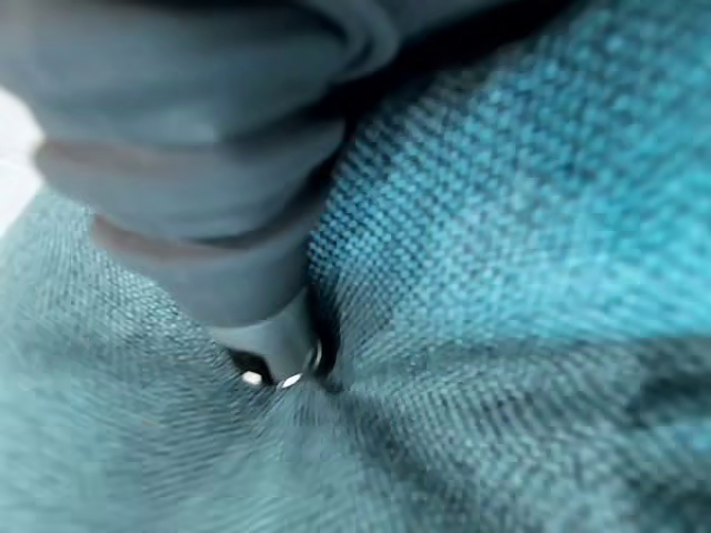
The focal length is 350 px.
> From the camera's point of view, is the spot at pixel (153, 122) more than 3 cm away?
yes
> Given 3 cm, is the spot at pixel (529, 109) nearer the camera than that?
no
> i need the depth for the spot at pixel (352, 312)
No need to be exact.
8 cm
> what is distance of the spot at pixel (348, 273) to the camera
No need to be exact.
8 cm
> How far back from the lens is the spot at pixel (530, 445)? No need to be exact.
6 cm
